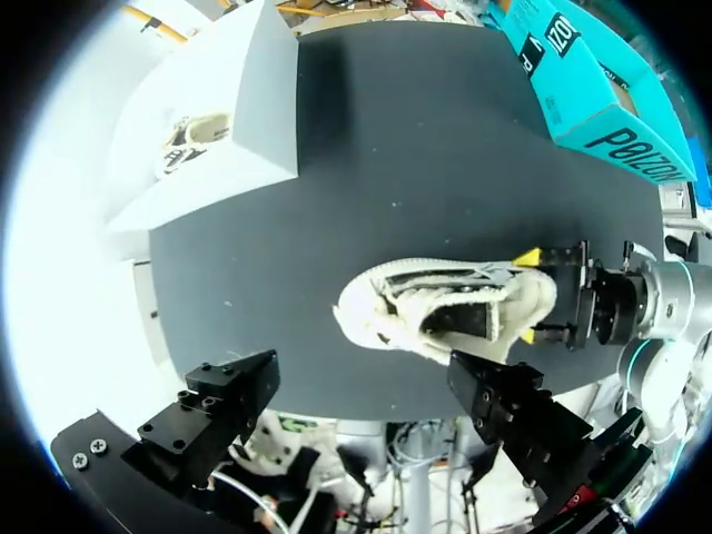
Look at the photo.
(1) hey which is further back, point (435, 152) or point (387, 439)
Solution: point (387, 439)
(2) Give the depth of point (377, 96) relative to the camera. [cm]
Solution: 26
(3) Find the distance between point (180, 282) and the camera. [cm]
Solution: 35
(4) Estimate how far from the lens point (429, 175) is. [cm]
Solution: 26
